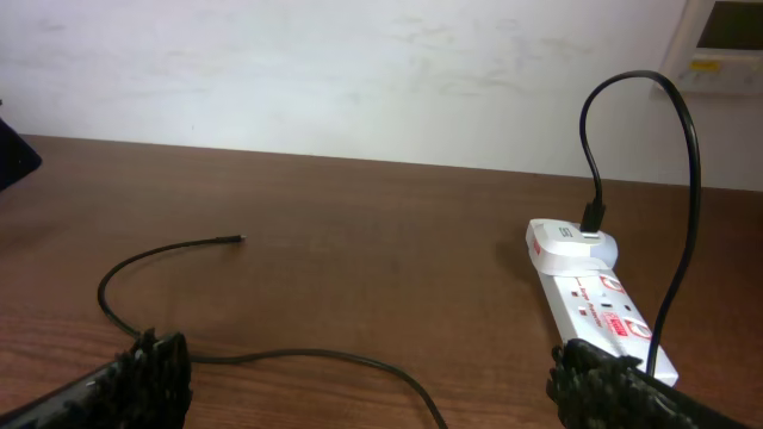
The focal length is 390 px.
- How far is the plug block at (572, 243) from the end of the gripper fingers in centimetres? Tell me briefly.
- Around 29.9 cm, I'd say.
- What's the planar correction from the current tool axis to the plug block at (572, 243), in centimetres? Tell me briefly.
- Move 17.0 cm to the right and 9.4 cm down.
